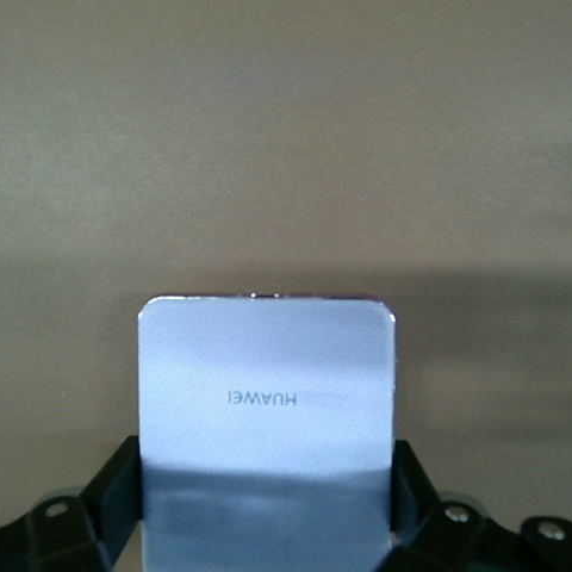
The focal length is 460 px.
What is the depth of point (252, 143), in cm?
15.2
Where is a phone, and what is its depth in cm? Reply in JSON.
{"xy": [267, 390], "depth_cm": 13.1}
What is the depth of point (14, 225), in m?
0.153
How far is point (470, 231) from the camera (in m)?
0.158
